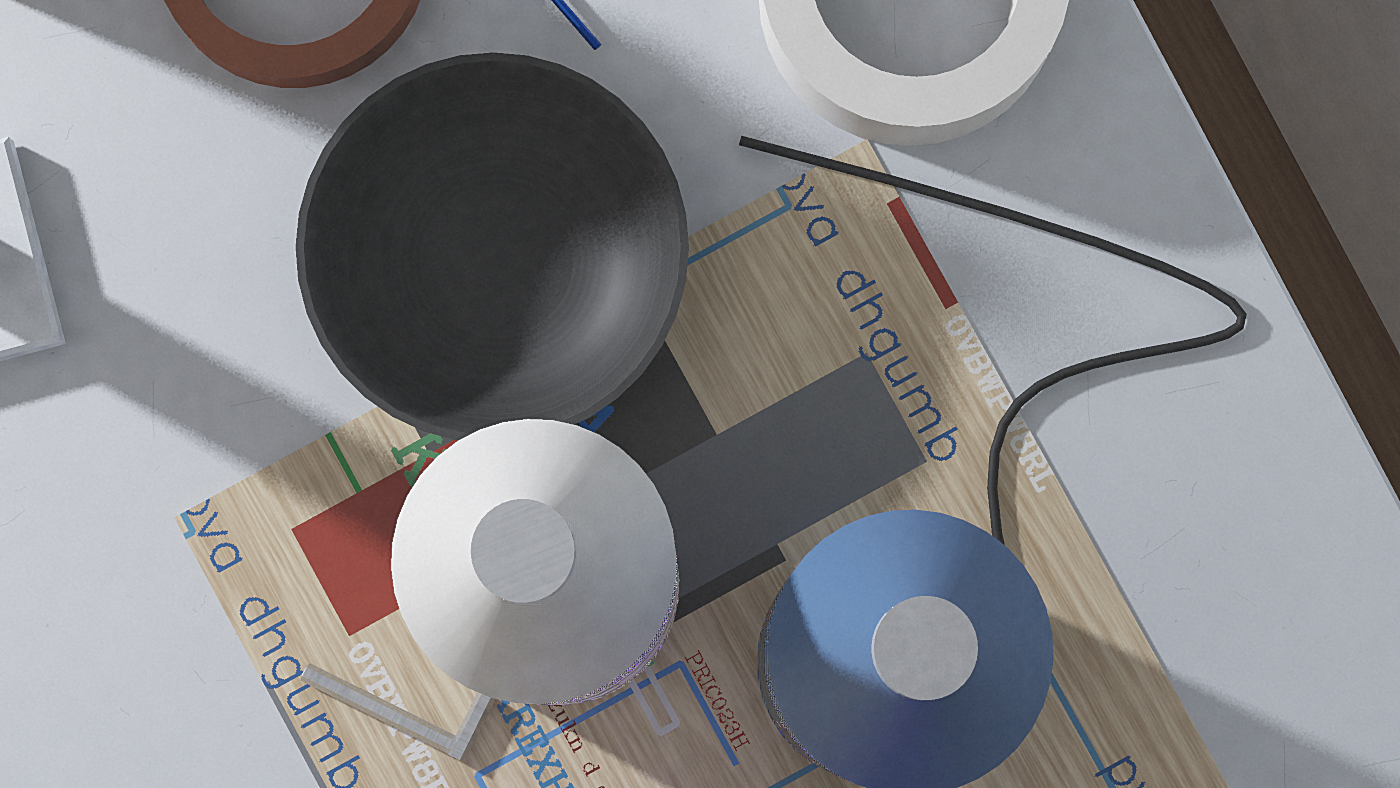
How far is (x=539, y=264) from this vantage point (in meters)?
1.442

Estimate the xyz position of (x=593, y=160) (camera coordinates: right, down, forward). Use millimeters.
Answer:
(-39, -86, 1435)

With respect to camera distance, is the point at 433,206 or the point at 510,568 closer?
the point at 510,568

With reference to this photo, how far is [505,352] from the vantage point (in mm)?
1438

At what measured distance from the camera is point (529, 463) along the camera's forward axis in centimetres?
117.7

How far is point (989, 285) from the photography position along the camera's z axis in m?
1.446

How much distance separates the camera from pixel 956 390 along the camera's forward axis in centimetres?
144.2

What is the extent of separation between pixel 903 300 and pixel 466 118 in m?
0.175

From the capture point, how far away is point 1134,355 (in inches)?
56.67

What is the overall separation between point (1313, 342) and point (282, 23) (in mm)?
401

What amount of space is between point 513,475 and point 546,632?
48 millimetres

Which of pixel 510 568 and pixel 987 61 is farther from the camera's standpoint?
pixel 987 61

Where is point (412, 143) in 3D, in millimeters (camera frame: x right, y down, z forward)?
(-106, -92, 1434)

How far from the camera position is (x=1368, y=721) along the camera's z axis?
1433mm

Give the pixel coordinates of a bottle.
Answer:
[906,652]

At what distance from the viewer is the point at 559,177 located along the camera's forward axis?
1443 millimetres

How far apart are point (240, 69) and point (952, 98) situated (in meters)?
0.261
